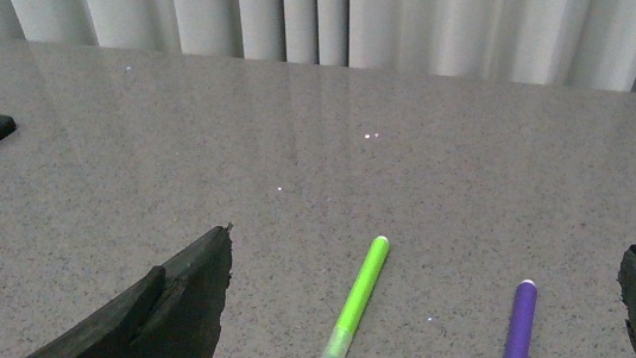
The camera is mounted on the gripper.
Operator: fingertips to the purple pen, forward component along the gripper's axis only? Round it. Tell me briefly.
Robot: 17 centimetres or so.
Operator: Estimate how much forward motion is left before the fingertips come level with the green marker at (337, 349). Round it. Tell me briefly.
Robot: 14 centimetres.
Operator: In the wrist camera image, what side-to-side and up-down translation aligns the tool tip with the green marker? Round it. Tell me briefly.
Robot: About 4 centimetres to the left and 22 centimetres down.
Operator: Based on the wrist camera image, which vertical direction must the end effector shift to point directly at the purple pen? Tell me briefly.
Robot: I'd say down.
